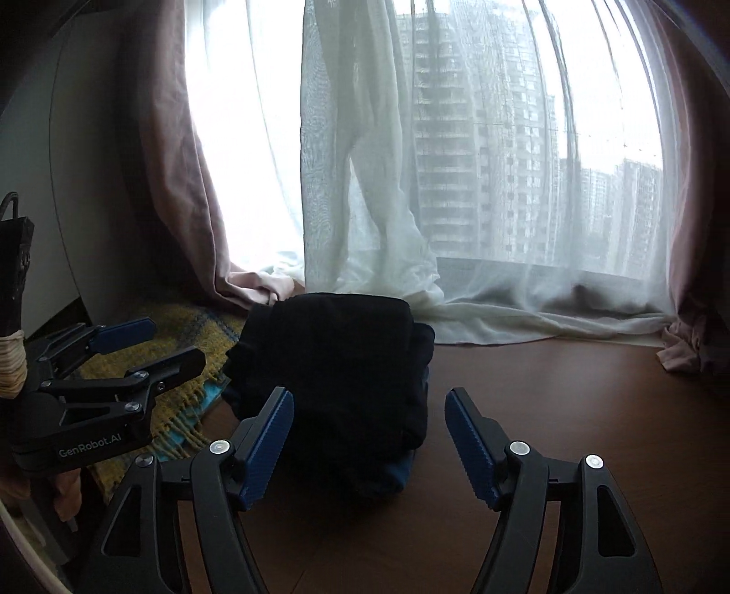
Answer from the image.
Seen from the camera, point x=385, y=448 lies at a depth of 23.4 cm.
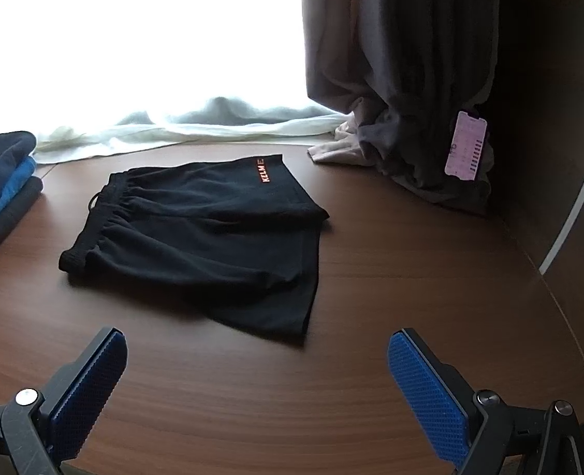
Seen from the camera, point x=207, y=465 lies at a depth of 20.3 cm.
